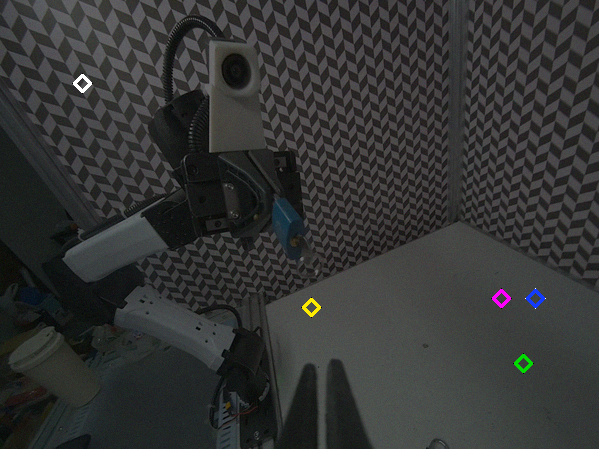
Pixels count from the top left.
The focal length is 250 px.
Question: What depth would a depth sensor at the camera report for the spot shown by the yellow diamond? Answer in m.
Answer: 0.693 metres

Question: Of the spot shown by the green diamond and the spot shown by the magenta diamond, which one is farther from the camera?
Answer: The spot shown by the magenta diamond

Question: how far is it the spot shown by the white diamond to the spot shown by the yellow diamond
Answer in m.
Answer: 0.686 metres

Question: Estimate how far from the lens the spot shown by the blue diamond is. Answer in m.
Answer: 0.523 metres

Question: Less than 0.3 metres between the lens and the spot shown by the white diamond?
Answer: No

